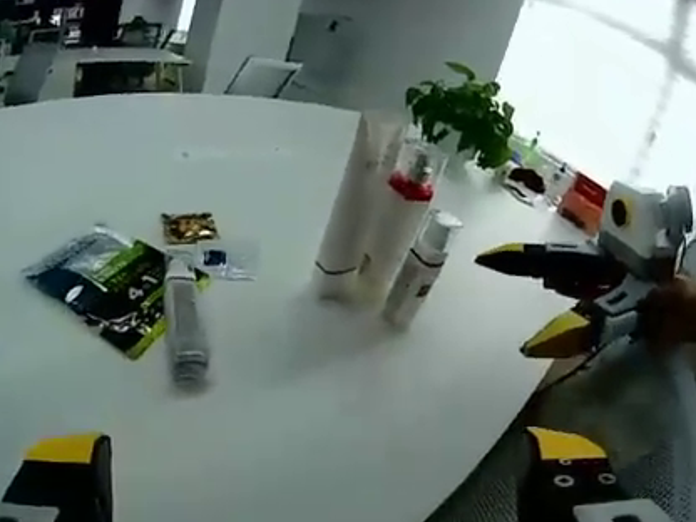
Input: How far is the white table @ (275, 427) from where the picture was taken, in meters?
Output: 0.223
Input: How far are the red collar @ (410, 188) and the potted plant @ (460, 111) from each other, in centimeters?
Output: 78.3
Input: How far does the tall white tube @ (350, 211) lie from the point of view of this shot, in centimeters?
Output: 30.7
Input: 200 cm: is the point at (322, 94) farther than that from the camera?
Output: Yes
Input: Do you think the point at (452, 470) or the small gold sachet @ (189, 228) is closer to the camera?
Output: point at (452, 470)
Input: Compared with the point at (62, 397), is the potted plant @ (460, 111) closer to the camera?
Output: No
